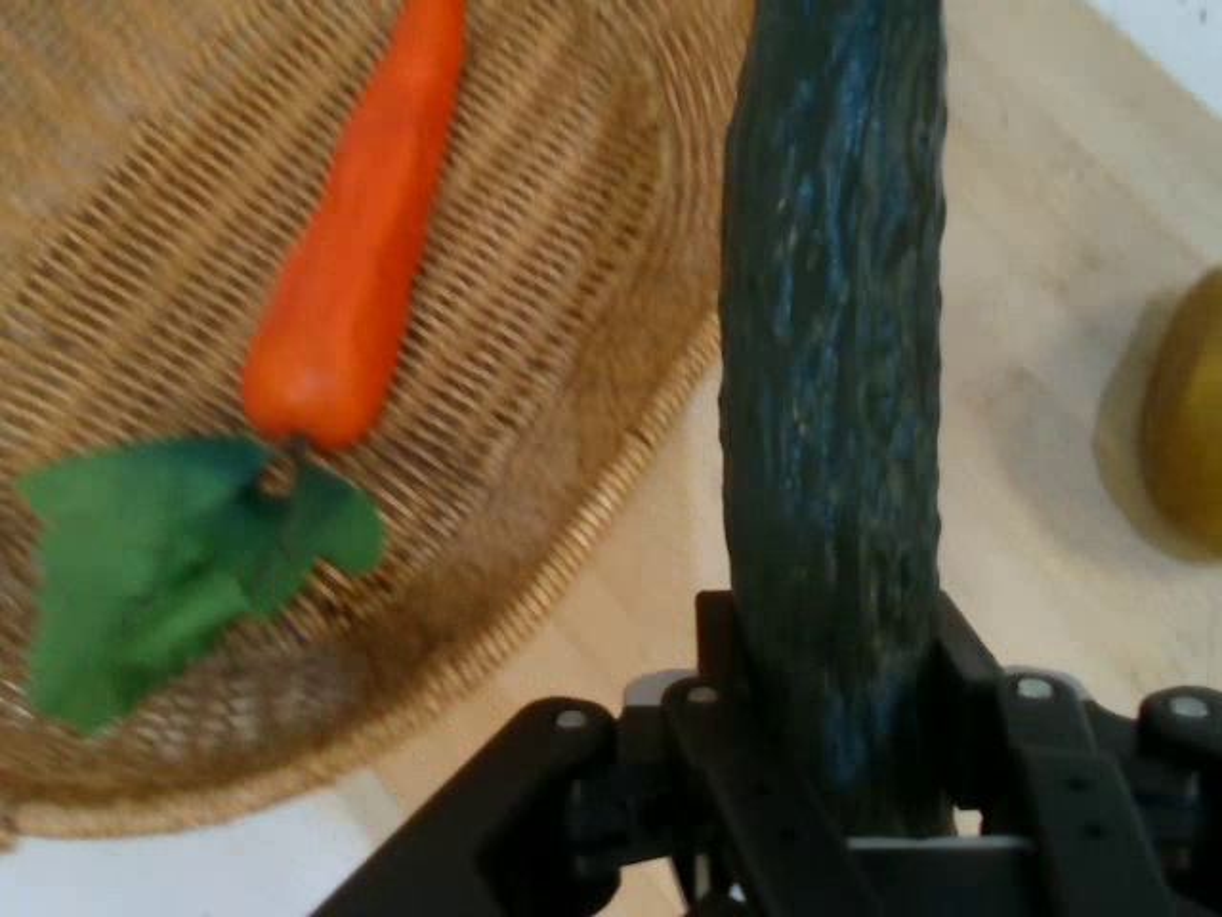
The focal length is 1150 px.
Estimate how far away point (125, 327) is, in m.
0.374
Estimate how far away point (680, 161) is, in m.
0.386
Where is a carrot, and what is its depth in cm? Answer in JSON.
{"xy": [325, 348], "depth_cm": 34.1}
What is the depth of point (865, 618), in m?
0.146
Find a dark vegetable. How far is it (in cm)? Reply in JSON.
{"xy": [833, 151], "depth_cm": 13.9}
